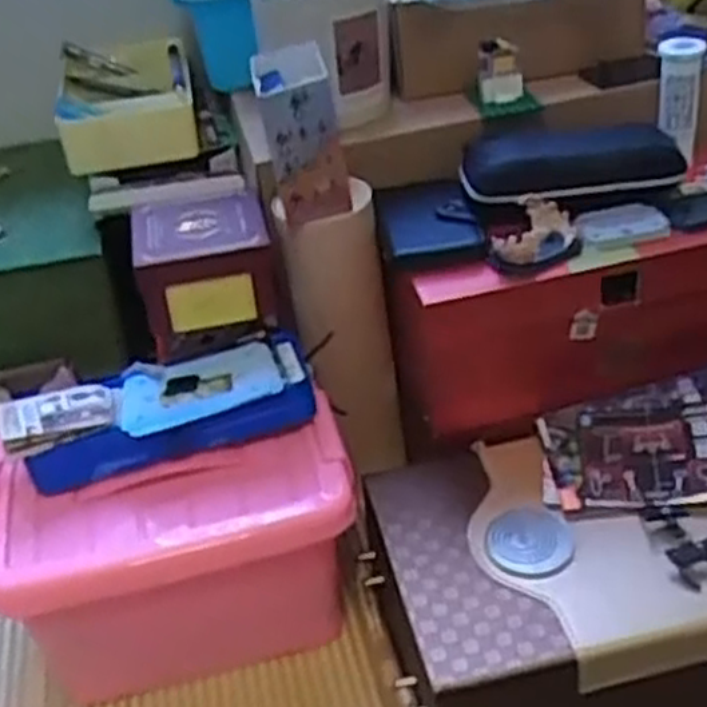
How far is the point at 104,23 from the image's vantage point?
103.5 centimetres

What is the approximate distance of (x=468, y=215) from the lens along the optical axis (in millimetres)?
752

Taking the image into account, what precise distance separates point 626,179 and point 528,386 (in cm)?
16.9

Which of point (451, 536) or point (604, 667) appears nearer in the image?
point (604, 667)

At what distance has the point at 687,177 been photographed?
29.75 inches

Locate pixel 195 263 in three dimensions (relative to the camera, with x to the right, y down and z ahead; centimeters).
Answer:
(-11.5, -6.6, 72.7)

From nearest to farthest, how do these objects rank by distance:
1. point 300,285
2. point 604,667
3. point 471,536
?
point 604,667, point 471,536, point 300,285

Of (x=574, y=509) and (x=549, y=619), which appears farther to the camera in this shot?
(x=574, y=509)

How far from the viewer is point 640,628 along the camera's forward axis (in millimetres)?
622

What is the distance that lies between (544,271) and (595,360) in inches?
3.75

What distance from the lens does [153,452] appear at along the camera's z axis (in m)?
0.71

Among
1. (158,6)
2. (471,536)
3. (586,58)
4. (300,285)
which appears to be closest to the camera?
(471,536)

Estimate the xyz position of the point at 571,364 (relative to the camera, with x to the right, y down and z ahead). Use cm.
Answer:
(16.3, 0.8, 75.1)

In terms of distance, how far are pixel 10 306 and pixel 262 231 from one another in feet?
0.88

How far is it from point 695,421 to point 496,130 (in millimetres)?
264

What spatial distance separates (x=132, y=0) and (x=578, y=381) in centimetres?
60.7

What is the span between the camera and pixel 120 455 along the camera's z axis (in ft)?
2.34

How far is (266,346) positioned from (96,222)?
239mm

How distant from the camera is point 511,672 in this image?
0.61m

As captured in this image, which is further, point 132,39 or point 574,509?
point 132,39

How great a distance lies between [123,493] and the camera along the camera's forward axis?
2.370 feet

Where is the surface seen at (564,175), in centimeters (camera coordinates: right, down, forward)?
(15.4, -12.9, 72.4)

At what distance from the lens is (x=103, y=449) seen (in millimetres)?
708
